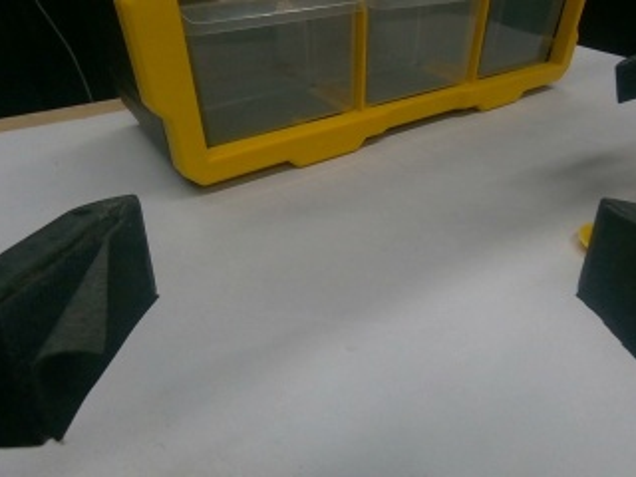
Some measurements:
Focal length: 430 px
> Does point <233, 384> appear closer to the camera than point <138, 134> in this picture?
Yes
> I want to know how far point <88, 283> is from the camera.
70 mm
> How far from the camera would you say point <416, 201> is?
266 mm
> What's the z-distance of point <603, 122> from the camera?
366 mm
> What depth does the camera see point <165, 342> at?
183 mm
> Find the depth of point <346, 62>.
292 mm
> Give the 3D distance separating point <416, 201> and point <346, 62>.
108 mm
